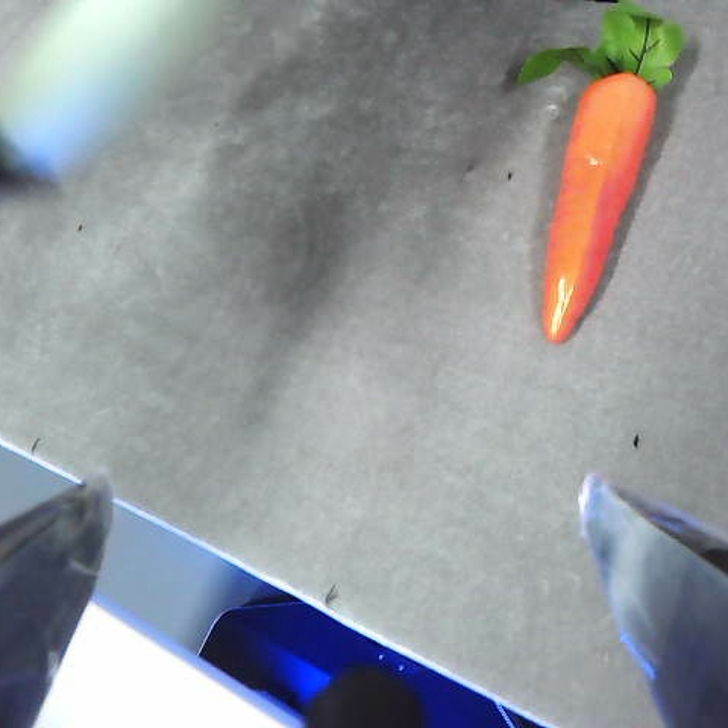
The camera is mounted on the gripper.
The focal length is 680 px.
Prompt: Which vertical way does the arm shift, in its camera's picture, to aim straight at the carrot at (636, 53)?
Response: up

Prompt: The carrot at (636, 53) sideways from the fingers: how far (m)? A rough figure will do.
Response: right 0.15

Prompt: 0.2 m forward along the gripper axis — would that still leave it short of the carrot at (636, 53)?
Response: Yes

